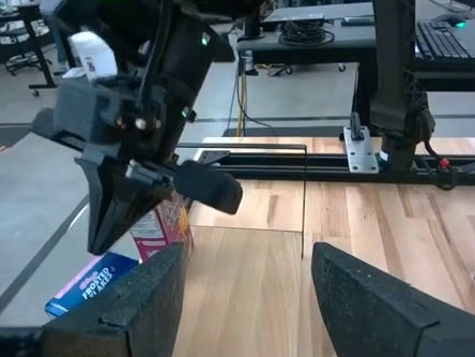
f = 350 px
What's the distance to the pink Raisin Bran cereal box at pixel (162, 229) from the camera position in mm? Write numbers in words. Three hundred eighty millimetres.
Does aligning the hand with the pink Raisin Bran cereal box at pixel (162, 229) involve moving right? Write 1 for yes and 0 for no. 0
